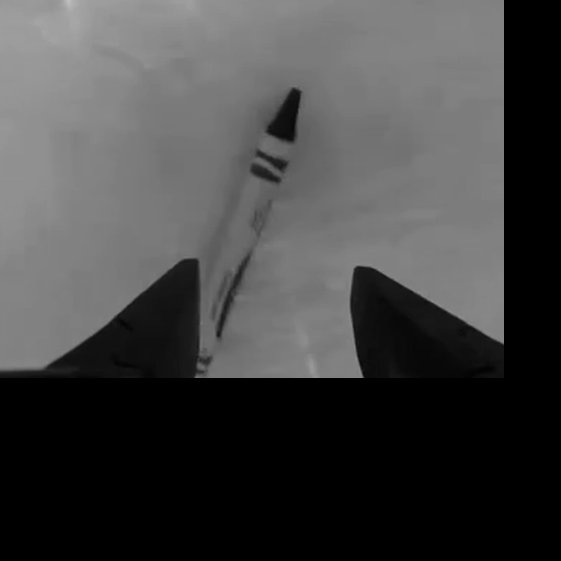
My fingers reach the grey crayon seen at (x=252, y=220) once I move six millimetres left, eight millimetres up and twenty-one millimetres forward.
